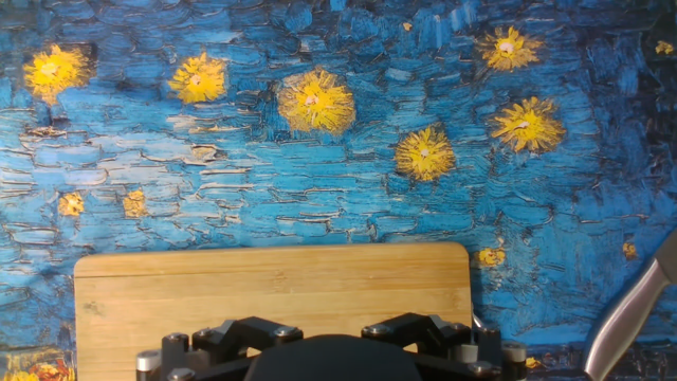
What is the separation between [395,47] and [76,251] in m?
0.331

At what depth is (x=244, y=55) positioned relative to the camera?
1.388 ft

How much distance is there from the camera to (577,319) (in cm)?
42.7

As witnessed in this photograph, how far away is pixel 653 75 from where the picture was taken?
43.0 centimetres

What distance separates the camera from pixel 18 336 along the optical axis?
41.6 centimetres

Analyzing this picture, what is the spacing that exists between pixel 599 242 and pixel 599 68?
15.6 centimetres

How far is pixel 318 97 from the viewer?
1.390 ft

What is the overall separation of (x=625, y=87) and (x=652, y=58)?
36 millimetres

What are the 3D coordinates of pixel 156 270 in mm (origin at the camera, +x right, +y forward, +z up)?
(-157, 405, -71)

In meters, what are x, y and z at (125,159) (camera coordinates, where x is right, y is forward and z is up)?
(-0.189, 0.419, 0.023)

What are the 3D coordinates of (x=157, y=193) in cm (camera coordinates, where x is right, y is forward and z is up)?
(-16.2, 42.0, -0.6)

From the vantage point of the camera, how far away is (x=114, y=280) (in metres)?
0.404

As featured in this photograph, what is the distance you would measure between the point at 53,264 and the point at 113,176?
0.092m

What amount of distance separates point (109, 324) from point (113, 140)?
157 millimetres

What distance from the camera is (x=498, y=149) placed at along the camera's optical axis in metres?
0.426

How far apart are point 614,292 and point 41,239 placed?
505mm

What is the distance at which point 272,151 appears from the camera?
0.422m

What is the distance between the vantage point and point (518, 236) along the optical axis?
1.399 ft
